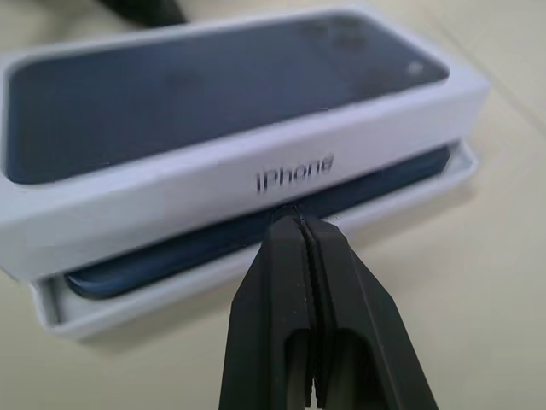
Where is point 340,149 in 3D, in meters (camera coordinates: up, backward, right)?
(0.019, -0.116, 0.025)

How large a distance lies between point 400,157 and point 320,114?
0.042 m

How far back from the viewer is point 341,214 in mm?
127

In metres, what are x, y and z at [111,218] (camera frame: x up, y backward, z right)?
(-0.004, -0.092, -0.043)

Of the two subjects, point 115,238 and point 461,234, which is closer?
point 115,238

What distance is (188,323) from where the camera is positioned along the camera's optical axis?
11.4 cm

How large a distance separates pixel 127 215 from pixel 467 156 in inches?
5.98

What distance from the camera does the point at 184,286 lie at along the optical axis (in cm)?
11.6

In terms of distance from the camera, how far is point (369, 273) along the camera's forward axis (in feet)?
0.230

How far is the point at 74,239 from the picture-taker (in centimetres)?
9.1

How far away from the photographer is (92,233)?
9.2 centimetres

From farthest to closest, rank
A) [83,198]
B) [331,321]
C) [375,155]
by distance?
1. [375,155]
2. [83,198]
3. [331,321]

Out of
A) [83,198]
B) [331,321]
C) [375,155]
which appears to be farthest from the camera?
[375,155]

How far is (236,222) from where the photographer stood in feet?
0.373

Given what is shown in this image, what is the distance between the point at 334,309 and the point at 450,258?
0.100 meters

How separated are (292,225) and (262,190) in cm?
2.4

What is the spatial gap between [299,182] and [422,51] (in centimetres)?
8.9

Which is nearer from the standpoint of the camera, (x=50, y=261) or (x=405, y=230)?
(x=50, y=261)

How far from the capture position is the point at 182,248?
0.112 metres

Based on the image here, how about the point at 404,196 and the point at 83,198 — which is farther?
the point at 404,196

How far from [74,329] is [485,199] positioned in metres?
0.173

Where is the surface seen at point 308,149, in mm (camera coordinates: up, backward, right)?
(18, -109, 13)

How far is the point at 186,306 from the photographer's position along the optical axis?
0.385 ft
